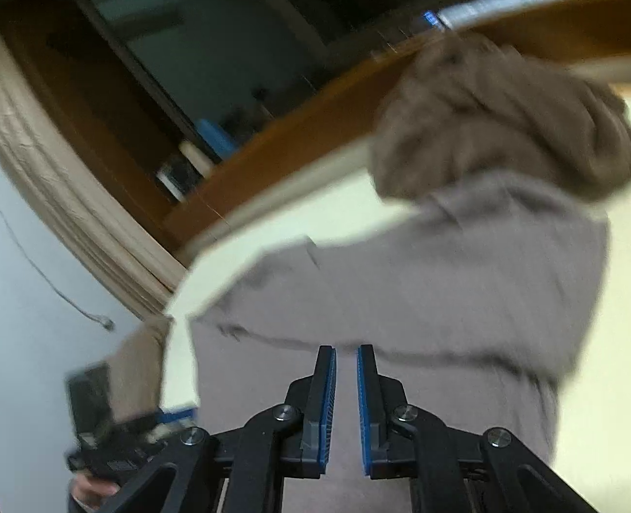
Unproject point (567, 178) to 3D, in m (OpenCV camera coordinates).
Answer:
(0.215, -0.073, 0.186)

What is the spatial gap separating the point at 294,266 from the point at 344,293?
4.84 inches

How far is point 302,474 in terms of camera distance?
6.1 cm

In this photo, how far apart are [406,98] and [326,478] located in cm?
41.6

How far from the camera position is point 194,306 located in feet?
1.943

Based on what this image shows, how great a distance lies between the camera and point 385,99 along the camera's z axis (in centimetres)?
41.6

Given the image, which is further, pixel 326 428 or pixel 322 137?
pixel 322 137

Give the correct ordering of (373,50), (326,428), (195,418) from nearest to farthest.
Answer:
(326,428), (195,418), (373,50)

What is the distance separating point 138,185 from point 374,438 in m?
1.030

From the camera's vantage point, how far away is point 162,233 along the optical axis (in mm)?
909

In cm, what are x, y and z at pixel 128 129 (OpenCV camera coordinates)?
(-64.0, -43.1, 80.5)

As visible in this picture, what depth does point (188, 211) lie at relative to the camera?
78.8 cm

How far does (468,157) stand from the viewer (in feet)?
0.779

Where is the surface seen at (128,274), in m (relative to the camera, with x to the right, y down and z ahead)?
(-0.627, 0.049, 0.863)

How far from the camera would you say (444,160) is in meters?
0.278

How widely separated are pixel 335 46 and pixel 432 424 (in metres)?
0.601

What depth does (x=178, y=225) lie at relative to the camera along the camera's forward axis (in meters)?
0.850

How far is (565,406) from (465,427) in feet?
0.201

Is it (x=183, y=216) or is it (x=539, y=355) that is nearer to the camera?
(x=539, y=355)

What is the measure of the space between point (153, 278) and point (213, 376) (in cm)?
72.4

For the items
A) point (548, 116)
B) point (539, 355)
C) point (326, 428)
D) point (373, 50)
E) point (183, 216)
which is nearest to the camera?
point (326, 428)

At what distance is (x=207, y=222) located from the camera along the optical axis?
2.616ft

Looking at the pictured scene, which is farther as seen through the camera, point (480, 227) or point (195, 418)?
point (195, 418)
